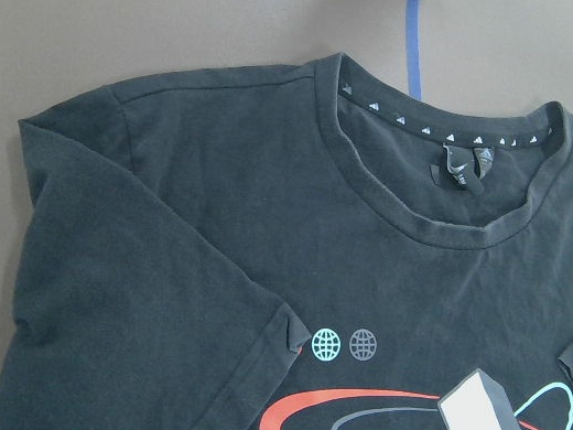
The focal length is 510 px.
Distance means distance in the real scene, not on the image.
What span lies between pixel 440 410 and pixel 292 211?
0.491ft

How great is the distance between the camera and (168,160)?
278 millimetres

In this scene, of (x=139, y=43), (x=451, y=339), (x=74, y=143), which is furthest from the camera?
(x=451, y=339)

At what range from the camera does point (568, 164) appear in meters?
0.377

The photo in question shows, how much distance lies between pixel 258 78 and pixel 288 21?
0.050 metres

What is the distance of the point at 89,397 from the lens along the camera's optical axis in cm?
23.7

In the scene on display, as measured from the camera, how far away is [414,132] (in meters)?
0.341

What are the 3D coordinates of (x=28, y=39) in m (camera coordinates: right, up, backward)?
(-0.134, 0.092, -0.273)

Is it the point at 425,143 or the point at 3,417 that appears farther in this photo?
the point at 425,143

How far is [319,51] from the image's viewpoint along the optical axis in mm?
331

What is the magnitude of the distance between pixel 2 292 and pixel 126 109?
108mm

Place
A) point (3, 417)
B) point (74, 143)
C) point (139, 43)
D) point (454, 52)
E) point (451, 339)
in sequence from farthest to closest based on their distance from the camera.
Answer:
point (454, 52), point (451, 339), point (139, 43), point (74, 143), point (3, 417)

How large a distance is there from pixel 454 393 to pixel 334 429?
0.082 metres

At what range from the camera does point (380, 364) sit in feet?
0.978

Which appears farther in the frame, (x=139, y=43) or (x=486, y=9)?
(x=486, y=9)

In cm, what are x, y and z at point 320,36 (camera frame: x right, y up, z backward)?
(2.2, 11.6, -33.3)

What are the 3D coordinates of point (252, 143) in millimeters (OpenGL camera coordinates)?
(-19, 41, -297)

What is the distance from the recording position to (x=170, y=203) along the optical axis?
276 mm

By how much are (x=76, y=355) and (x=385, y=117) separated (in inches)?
8.94

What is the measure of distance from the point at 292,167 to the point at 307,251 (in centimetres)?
5.1

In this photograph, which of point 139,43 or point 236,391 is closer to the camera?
point 236,391

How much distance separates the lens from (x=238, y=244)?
28.4cm

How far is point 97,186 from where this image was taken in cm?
25.4
